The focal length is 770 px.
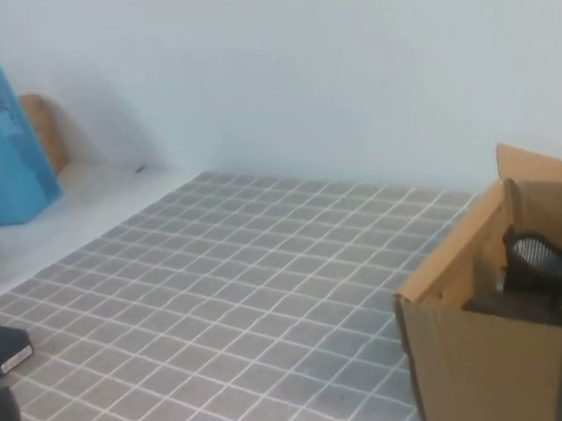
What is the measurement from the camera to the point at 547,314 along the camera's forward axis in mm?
628

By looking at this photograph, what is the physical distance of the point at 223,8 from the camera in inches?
44.67

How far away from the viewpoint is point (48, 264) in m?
1.159

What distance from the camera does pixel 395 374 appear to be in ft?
2.314

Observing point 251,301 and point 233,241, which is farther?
point 233,241

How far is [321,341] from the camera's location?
785mm

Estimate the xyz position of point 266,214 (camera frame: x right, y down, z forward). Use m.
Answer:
(-0.021, 0.006, 1.117)

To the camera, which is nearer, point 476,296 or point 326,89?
point 476,296

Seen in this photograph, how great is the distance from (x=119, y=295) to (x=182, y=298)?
10.1 cm

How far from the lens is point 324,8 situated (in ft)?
3.339

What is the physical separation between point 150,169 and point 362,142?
0.502m

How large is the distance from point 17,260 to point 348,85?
568 millimetres

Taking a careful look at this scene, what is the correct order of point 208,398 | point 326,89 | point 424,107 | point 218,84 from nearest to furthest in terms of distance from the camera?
point 208,398 → point 424,107 → point 326,89 → point 218,84

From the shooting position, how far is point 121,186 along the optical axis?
139.9 centimetres

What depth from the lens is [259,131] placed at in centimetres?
121.9

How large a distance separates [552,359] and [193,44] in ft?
2.764

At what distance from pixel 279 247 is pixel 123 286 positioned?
0.210m

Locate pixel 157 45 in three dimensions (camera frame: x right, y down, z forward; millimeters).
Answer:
(-198, -266, 1269)

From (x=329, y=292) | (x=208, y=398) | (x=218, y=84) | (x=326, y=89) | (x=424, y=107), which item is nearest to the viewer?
(x=208, y=398)

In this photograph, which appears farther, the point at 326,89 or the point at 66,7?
the point at 66,7

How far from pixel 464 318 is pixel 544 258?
0.144 m

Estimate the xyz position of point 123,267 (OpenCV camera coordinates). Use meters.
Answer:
(-0.217, 0.078, 1.080)

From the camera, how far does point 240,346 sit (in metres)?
0.815
